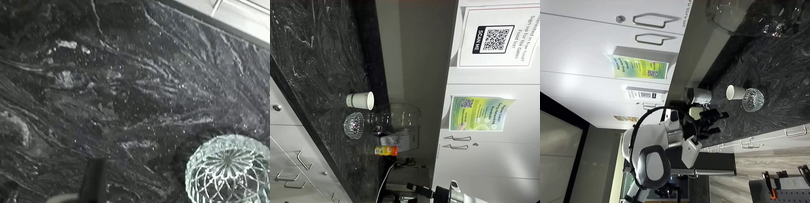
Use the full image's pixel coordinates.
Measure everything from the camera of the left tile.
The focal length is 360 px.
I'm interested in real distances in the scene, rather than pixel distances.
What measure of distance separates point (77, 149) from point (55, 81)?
0.375 ft

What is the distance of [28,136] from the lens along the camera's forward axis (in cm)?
52.3

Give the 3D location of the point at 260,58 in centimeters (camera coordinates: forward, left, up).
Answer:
(45.0, -15.2, 5.2)

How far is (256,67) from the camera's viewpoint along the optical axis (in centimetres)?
45.6

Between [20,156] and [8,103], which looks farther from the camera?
[20,156]

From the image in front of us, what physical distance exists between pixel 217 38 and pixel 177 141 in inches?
6.11

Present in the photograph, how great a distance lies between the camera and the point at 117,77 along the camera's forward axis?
469mm

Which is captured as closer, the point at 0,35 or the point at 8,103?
the point at 0,35

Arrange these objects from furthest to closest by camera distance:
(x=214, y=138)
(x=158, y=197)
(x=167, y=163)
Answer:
(x=158, y=197) > (x=167, y=163) > (x=214, y=138)

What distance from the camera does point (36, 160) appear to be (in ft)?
1.795

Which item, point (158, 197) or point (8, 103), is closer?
point (8, 103)

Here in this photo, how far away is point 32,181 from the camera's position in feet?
1.868

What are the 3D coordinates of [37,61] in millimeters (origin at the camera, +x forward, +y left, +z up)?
(459, 122, 49)

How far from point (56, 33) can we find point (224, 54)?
0.204m

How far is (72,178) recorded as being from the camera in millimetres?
561

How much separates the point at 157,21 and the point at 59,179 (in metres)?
0.292

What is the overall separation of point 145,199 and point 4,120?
0.247 meters

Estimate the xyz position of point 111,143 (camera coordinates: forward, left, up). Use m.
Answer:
(0.523, 0.035, -0.061)

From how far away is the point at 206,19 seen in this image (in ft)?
1.465

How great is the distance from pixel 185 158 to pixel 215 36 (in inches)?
7.25

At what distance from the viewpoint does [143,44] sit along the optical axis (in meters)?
0.447

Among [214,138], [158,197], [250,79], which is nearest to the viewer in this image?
[250,79]

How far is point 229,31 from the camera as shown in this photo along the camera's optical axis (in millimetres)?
451
